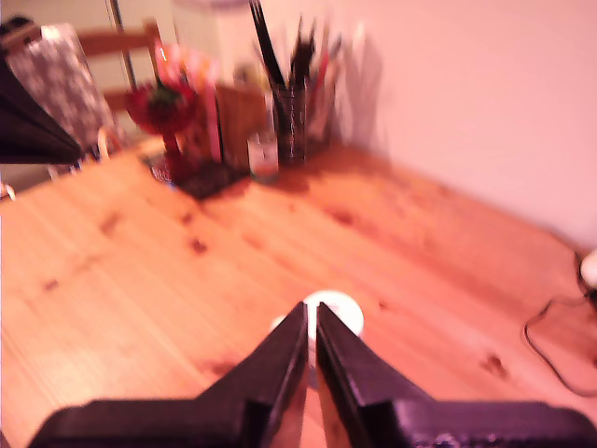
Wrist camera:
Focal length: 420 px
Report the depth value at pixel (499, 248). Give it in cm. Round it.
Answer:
~67 cm
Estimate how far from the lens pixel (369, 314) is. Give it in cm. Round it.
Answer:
~57 cm
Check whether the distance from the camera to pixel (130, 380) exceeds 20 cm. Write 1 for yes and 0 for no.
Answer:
1
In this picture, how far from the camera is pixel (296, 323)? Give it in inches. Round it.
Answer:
~4 in
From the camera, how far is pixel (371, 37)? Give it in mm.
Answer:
~780 mm
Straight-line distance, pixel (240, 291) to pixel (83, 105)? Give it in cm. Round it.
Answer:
~68 cm
